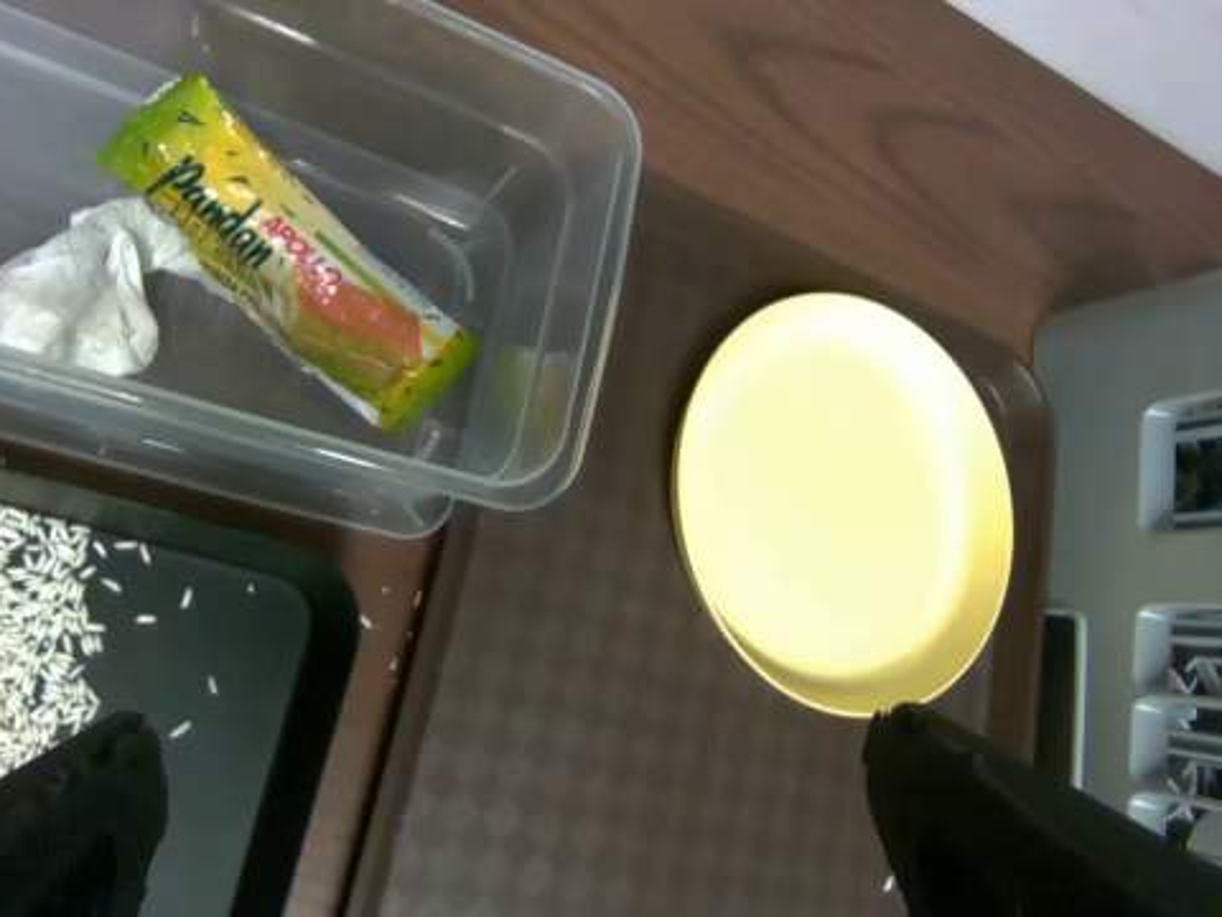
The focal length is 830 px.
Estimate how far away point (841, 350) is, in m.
0.40
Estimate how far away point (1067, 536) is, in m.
0.41
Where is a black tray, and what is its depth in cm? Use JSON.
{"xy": [268, 635], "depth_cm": 28.8}
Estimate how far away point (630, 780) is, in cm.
32.8
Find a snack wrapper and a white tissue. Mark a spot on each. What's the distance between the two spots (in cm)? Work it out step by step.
Snack wrapper: at (342, 314), depth ~ 29.7 cm
White tissue: at (64, 309), depth ~ 24.6 cm
Difference across the image ~ 7.4 cm
Depth difference = 29.7 - 24.6 = 5.1 cm
Straight-line distance = sqrt(difference across the image**2 + depth difference**2) = sqrt(7.4**2 + 5.1**2) = 9.0 cm
